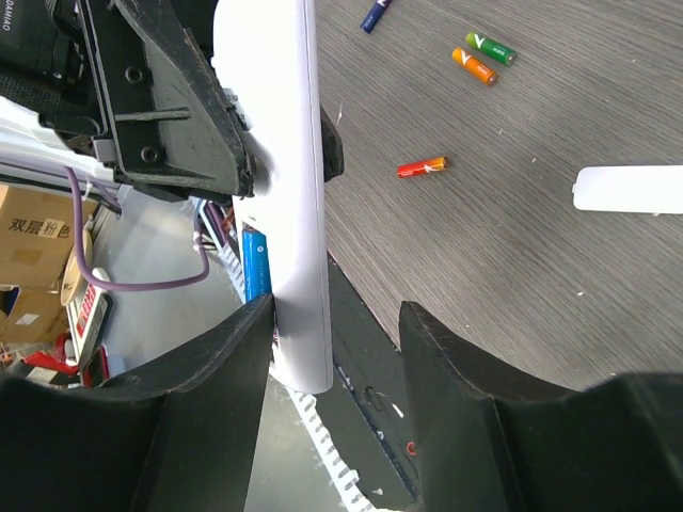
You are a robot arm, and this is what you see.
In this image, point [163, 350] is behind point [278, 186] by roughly 0.45 meters.
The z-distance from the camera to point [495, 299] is 0.29 meters.
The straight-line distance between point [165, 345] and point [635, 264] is 0.54 meters.
